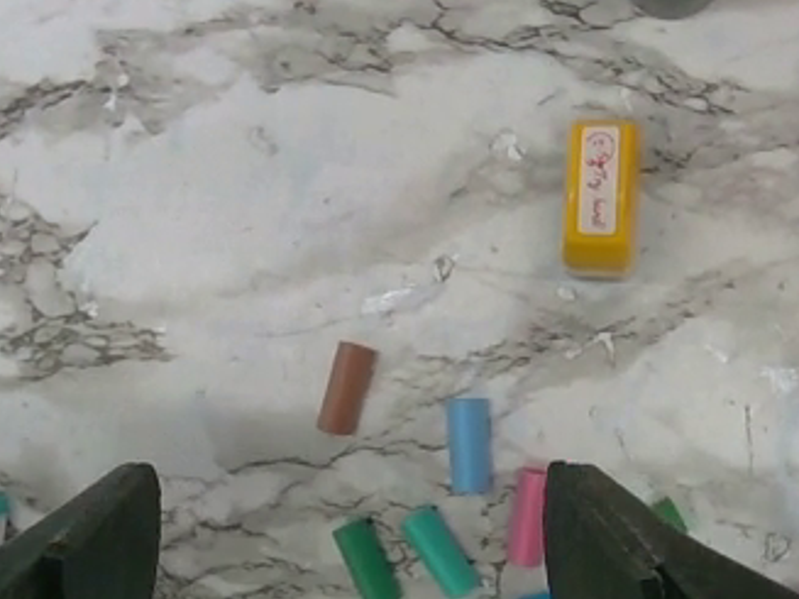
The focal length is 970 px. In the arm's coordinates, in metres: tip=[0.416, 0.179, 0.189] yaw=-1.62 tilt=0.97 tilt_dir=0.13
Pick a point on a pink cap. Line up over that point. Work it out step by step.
Pink cap: pixel (524, 548)
Spot straight below the gripper: (498, 453)
Error right in the picture ≈ 0.008 m
Error up in the picture ≈ -0.030 m
Picture right, in the arm's axes = (cos(yaw), sin(yaw)) = (cos(-1.62), sin(-1.62)) = (-0.049, -0.999)
Picture up, in the arm's axes = (-sin(yaw), cos(yaw)) = (0.999, -0.049)
Move = error right × picture right + error up × picture up = 0.008 × (-0.049, -0.999) + (-0.030) × (0.999, -0.049) = (-0.030, -0.007) m
Target = tip + move = (0.416, 0.179) + (-0.030, -0.007) = (0.386, 0.172) m
Distance to move = √((-0.030)² + (-0.007)²) = 0.031 m
Already lined up (within 0.02 m)? 0.031 ≥ 0.02, so no
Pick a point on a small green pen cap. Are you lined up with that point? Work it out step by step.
Small green pen cap: pixel (360, 548)
Spot straight below the gripper: (498, 453)
Error right in the picture ≈ -0.047 m
Error up in the picture ≈ -0.031 m
Picture right, in the arm's axes = (cos(yaw), sin(yaw)) = (cos(-1.62), sin(-1.62)) = (-0.049, -0.999)
Picture up, in the arm's axes = (-sin(yaw), cos(yaw)) = (0.999, -0.049)
Move = error right × picture right + error up × picture up = -0.047 × (-0.049, -0.999) + (-0.031) × (0.999, -0.049) = (-0.029, 0.048) m
Target = tip + move = (0.416, 0.179) + (-0.029, 0.048) = (0.387, 0.227) m
Distance to move = √((-0.029)² + 0.048²) = 0.056 m
Lined up (within 0.02 m)? 0.056 ≥ 0.02, so no
